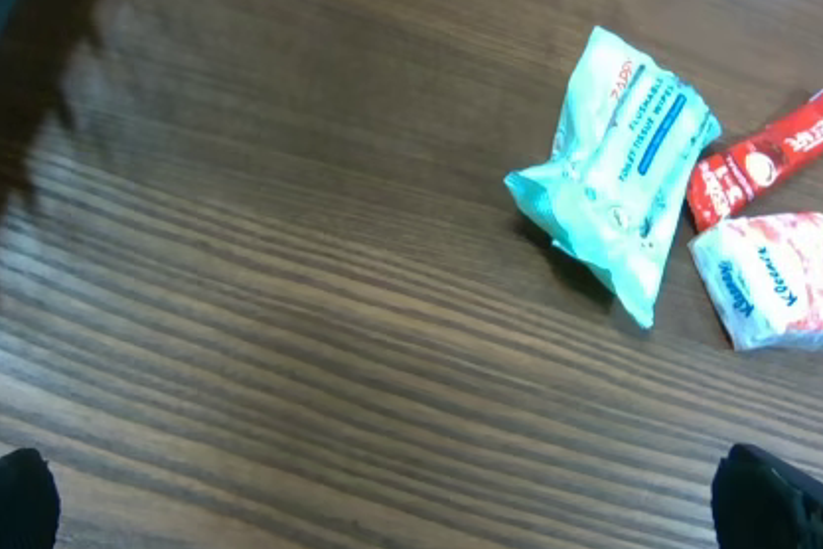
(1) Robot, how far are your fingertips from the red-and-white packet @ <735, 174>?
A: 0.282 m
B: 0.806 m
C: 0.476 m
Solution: A: 0.282 m
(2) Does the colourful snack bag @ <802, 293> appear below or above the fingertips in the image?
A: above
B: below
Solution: A: above
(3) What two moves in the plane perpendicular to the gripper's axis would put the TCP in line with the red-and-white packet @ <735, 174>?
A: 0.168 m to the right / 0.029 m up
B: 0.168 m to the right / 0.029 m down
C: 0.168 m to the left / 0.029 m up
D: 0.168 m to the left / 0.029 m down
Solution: B: 0.168 m to the right / 0.029 m down
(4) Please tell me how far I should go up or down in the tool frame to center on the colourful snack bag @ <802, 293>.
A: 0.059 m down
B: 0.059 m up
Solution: A: 0.059 m down
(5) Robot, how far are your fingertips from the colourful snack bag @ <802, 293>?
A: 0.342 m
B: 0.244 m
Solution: B: 0.244 m
